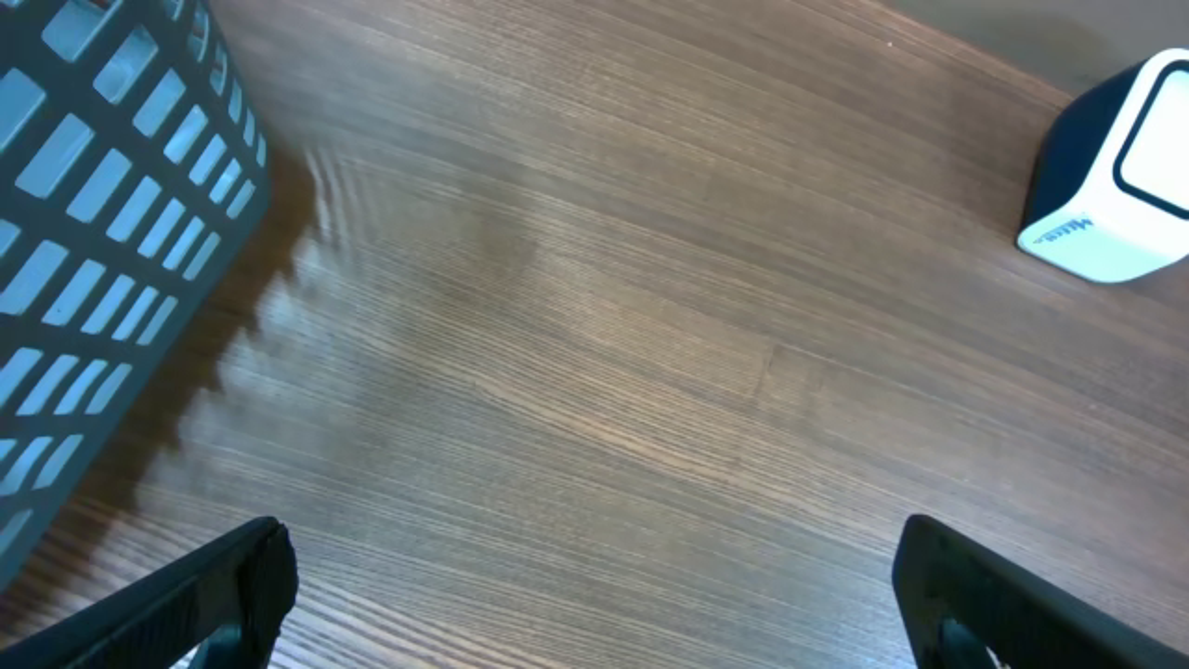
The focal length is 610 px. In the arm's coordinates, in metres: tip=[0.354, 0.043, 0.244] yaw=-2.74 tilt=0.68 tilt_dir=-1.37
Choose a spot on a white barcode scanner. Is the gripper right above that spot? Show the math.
White barcode scanner: at (1108, 197)
Going straight down, the gripper lands at: (522, 485)
Offset right in the picture ≈ 0.354 m
Offset up in the picture ≈ 0.176 m
Picture right, in the arm's axes = (cos(yaw), sin(yaw)) = (cos(-2.74), sin(-2.74)) = (-0.920, -0.391)
Picture up, in the arm's axes = (-sin(yaw), cos(yaw)) = (0.391, -0.920)
Move = offset right × picture right + offset up × picture up = 0.354 × (-0.920, -0.391) + 0.176 × (0.391, -0.920) = (-0.257, -0.300) m
Target = tip + move = (0.354, 0.043) + (-0.257, -0.300) = (0.097, -0.257) m
Distance to move = √((-0.257)² + (-0.300)²) = 0.395 m
Lined up (within 0.02 m)? 0.395 ≥ 0.02, so no
